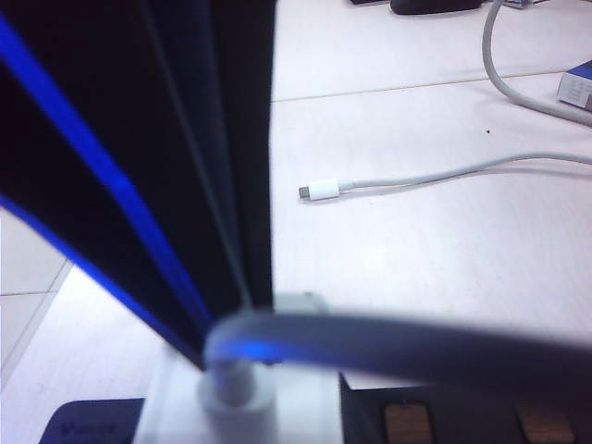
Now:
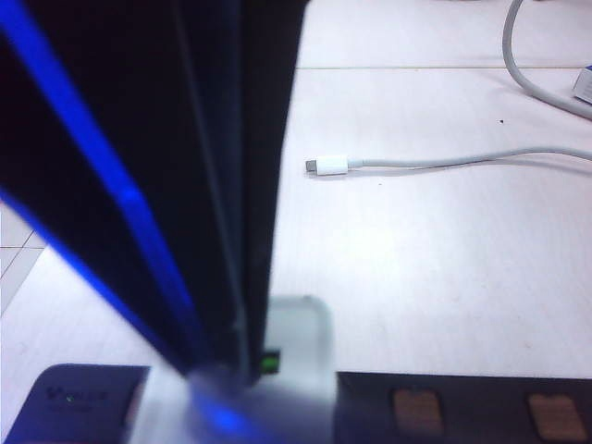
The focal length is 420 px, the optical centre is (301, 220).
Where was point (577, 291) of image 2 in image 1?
[569, 293]
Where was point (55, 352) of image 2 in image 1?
[70, 390]
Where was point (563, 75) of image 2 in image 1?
[548, 80]
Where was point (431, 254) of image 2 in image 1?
[423, 268]
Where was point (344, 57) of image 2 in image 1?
[333, 84]
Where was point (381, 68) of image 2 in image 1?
[369, 91]
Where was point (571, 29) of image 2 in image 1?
[554, 33]
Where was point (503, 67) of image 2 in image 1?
[487, 78]
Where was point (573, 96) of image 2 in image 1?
[558, 100]
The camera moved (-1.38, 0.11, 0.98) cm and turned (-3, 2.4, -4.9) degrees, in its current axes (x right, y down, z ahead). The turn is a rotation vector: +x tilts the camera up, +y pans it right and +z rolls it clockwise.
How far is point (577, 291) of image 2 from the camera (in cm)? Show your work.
Match in image 1: (569, 293)
Lens distortion: small
With the camera's turn undone = (569, 293) rotated by (3, -2.4, 4.9) degrees = (537, 290)
Disparity in x = 537 - 577 = -40 px
Pixels from centre = 537 - 301 = 236 px
Depth = (focal length * move right - pixels from centre * move ahead) / disparity = (420 * (-1.38) - 236 * 0.98) / (-40) = (-579.6 - 231.28) / (-40) = -810.88 / (-40) = 20.3 cm
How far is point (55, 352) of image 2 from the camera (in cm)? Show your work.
Match in image 1: (70, 390)
Lens distortion: small
With the camera's turn undone = (70, 390) rotated by (3, -2.4, 4.9) degrees = (38, 348)
Disparity in x = 38 - 55 = -17 px
Pixels from centre = 38 - 301 = -263 px
Depth = (focal length * move right - pixels from centre * move ahead) / disparity = (420 * (-1.38) - (-263) * 0.98) / (-17) = (-579.6 - (-257.74)) / (-17) = -321.86 / (-17) = 18.9 cm
